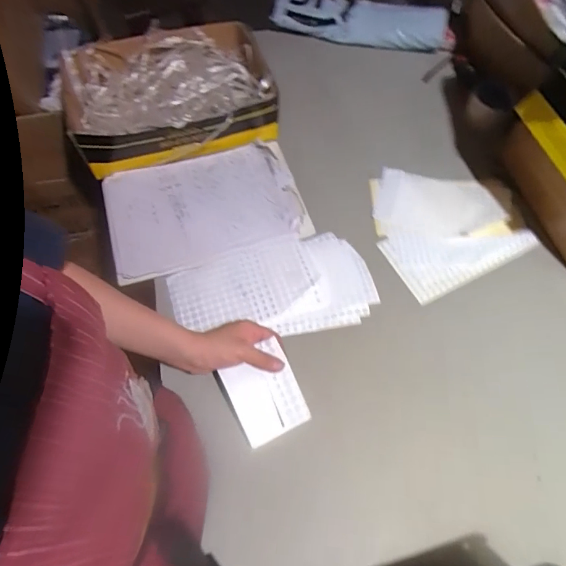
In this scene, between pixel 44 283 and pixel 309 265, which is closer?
pixel 44 283

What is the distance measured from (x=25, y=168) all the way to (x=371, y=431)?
2.972 feet

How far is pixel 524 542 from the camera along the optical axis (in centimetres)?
51.5

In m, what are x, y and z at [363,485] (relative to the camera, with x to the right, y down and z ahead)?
(0.116, 0.295, 0.593)

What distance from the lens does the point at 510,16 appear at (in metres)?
0.96

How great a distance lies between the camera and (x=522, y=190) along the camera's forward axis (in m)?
0.75

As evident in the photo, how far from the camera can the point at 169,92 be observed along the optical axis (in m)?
0.78

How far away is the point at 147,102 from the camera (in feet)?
2.53

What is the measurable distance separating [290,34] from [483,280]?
747 mm

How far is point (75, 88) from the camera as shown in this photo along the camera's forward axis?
76.8cm

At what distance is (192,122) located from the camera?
27.34 inches

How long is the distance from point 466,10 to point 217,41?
0.54 meters

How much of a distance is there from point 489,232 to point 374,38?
559 millimetres

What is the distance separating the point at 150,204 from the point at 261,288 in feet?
0.85

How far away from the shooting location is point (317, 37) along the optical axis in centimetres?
97.1

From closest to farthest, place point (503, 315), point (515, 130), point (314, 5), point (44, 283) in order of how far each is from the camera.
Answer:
point (44, 283)
point (503, 315)
point (515, 130)
point (314, 5)

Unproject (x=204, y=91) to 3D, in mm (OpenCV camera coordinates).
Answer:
(-148, -359, 765)

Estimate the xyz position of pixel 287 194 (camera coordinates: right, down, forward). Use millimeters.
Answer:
(7, -158, 725)

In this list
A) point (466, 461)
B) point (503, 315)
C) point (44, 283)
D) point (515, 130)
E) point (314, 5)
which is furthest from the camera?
point (314, 5)

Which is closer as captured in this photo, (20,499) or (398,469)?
(20,499)

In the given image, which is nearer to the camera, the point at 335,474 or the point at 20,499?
the point at 20,499

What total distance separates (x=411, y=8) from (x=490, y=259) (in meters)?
0.65

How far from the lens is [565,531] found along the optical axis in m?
0.51
